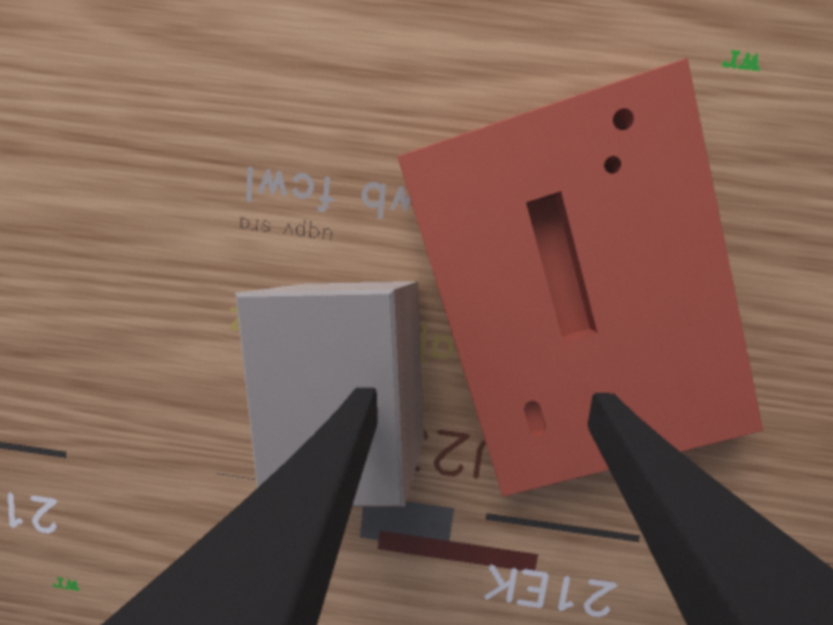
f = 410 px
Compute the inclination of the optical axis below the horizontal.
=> Approximately 79 deg
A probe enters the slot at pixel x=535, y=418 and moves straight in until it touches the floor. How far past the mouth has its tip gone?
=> Approximately 0.4 cm
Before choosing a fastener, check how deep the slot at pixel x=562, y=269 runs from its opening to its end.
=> Approximately 1.1 cm
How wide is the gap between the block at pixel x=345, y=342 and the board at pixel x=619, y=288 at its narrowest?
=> Approximately 0.9 cm
